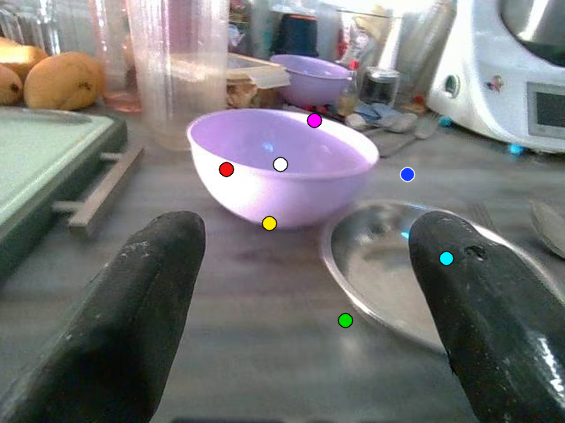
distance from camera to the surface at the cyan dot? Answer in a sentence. It's roughly 80 millimeters from the lens.
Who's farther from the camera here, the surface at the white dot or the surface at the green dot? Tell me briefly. The surface at the white dot.
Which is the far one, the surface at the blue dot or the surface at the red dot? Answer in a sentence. The surface at the blue dot is farther.
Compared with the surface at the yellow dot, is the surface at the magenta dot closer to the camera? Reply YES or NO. NO.
